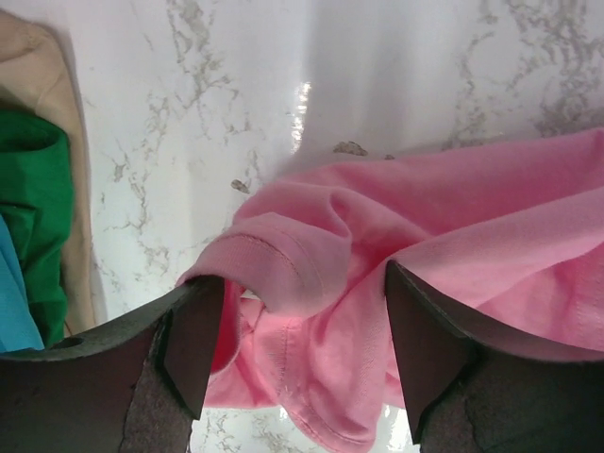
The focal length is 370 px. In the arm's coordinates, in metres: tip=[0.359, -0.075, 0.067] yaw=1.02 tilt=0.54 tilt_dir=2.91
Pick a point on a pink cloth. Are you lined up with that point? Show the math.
Pink cloth: at (497, 224)
Going straight down, the gripper lands at: (303, 274)
Offset right in the picture ≈ 0.073 m
Offset up in the picture ≈ 0.021 m
Picture right, in the arm's axes = (cos(yaw), sin(yaw)) = (cos(1.02), sin(1.02)) = (0.523, 0.852)
Picture up, in the arm's axes = (-sin(yaw), cos(yaw)) = (-0.852, 0.523)
Move = offset right × picture right + offset up × picture up = 0.073 × (0.523, 0.852) + 0.021 × (-0.852, 0.523) = (0.020, 0.073) m
Target = tip + move = (0.359, -0.075) + (0.020, 0.073) = (0.379, -0.002) m
Length of the move = √(0.020² + 0.073²) = 0.076 m
Lined up (within 0.02 m)? 0.076 ≥ 0.02, so no
